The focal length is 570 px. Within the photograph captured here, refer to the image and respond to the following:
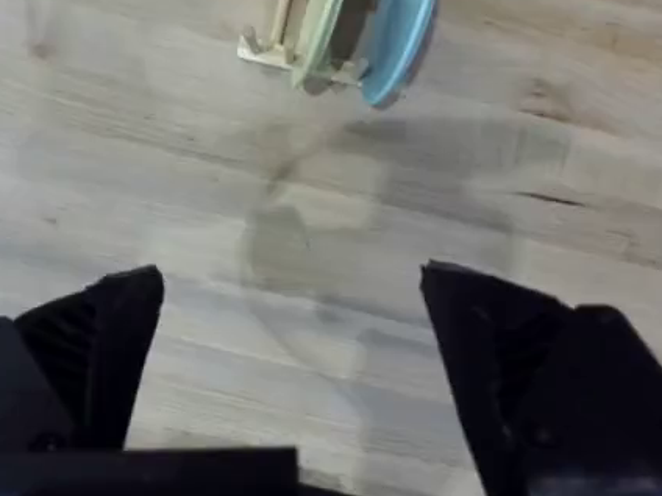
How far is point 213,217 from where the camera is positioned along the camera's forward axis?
0.44m

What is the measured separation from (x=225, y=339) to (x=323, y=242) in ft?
0.37

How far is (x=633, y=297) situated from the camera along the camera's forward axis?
46.8 cm

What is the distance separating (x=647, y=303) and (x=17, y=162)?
505 mm

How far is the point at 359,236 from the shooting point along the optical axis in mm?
450

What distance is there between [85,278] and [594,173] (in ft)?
1.33

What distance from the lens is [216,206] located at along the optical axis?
44.0cm

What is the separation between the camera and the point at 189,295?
1.478 ft

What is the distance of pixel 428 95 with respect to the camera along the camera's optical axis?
43.5 centimetres

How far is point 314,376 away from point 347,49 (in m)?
0.26

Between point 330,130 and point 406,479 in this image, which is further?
point 406,479

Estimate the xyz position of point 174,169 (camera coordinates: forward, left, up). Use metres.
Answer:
(0.434, 0.122, 0.061)

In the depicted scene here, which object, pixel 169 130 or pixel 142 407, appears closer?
pixel 169 130

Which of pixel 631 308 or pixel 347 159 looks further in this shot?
pixel 631 308

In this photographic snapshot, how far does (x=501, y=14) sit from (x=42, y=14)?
342mm

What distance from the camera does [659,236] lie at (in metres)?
0.46

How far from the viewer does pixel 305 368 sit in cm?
46.5

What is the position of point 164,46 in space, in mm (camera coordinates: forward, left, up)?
(419, 125, 153)

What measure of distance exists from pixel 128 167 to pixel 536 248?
32.3cm

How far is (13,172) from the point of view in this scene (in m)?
0.43

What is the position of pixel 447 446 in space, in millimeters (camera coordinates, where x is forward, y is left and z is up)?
(481, -94, -164)
